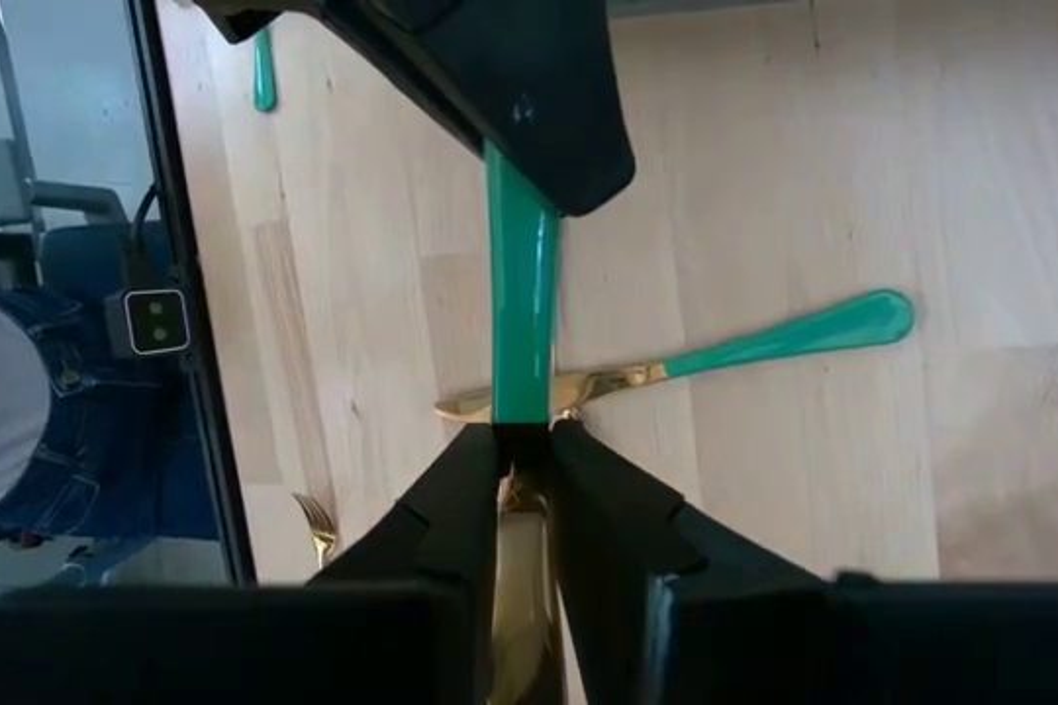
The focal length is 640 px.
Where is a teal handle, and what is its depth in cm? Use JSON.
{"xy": [524, 224], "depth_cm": 10.1}
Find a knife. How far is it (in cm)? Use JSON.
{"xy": [866, 322], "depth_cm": 26.5}
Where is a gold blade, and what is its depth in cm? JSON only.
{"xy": [580, 388], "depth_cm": 32.7}
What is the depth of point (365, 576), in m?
0.058
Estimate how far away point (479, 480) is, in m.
0.080
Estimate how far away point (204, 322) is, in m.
0.468
